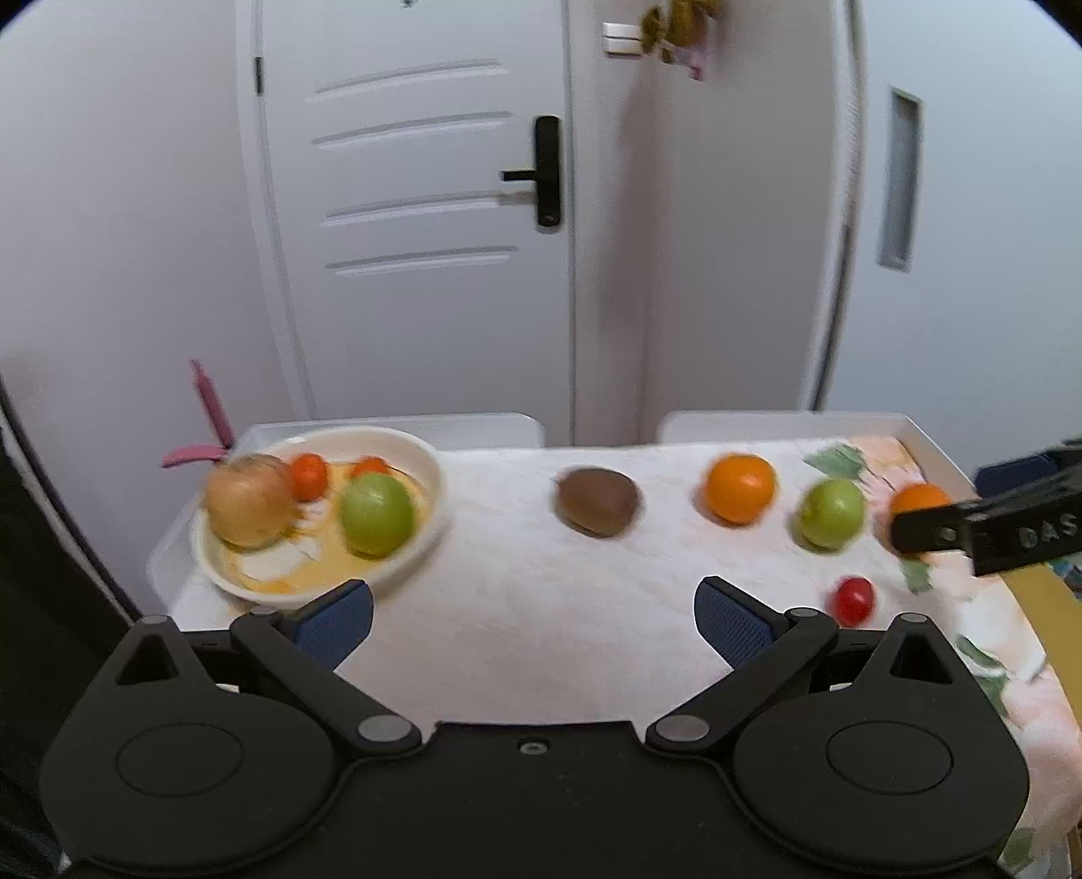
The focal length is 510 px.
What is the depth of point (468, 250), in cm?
115.7
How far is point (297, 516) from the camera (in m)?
0.370
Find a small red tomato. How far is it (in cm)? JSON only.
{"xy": [854, 596], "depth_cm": 26.3}
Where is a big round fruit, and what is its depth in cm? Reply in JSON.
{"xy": [377, 517], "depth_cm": 31.2}
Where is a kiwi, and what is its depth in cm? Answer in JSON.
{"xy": [595, 499], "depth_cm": 34.8}
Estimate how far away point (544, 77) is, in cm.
90.5
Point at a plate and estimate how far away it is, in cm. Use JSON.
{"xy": [407, 453], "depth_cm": 40.8}
